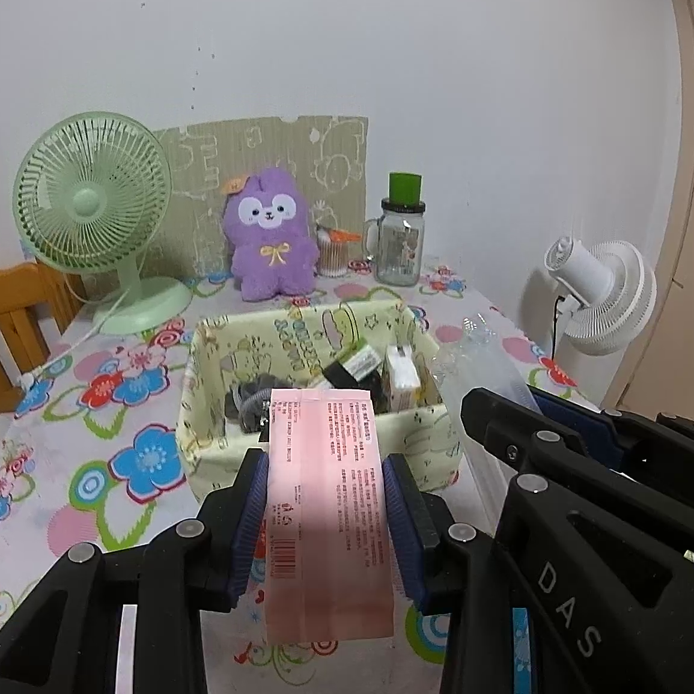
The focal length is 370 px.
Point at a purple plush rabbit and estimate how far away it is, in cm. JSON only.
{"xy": [265, 219], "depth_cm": 53.4}
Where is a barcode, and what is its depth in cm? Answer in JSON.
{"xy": [282, 553], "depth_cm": 10.2}
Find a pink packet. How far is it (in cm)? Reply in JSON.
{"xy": [329, 550], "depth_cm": 10.4}
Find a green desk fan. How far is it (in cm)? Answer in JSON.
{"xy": [92, 189], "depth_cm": 33.6}
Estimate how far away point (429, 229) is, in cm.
70.1
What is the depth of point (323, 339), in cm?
35.0
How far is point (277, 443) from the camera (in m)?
0.127
